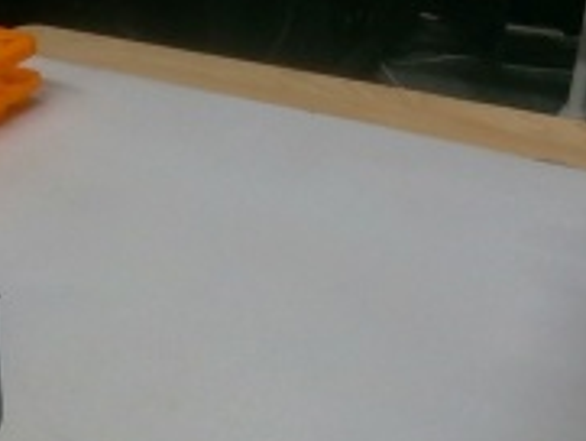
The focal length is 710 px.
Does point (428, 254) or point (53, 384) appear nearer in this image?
point (53, 384)

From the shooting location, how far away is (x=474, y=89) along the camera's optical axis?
1908 mm

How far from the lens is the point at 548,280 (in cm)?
32.4

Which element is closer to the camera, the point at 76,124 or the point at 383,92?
the point at 76,124

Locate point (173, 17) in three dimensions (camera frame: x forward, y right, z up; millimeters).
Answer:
(1683, -286, 478)

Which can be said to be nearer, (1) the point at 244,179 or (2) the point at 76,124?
(1) the point at 244,179

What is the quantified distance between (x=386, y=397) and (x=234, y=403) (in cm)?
6.0

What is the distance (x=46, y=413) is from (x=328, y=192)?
19.3 cm

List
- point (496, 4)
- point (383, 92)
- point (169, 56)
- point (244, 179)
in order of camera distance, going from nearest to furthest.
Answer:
point (244, 179) → point (383, 92) → point (169, 56) → point (496, 4)

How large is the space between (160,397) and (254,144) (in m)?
0.21

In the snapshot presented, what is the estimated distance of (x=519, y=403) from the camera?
0.875 feet

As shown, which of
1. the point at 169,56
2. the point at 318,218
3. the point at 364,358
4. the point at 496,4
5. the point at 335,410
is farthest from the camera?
the point at 496,4

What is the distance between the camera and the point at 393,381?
0.28 meters

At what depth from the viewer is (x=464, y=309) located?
12.24 inches

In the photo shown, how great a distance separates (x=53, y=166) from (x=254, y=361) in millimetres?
217

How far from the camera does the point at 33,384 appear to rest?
0.942 feet

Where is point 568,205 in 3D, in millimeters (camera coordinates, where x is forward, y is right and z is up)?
(371, 142, 7)

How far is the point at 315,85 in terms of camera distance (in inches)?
21.93

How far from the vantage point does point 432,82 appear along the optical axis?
1.95 meters

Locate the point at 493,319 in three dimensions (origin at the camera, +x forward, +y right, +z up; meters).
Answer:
(0.305, 0.086, -0.043)

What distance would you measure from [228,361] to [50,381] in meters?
0.07

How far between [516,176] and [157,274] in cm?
20.4

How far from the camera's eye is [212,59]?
2.016ft
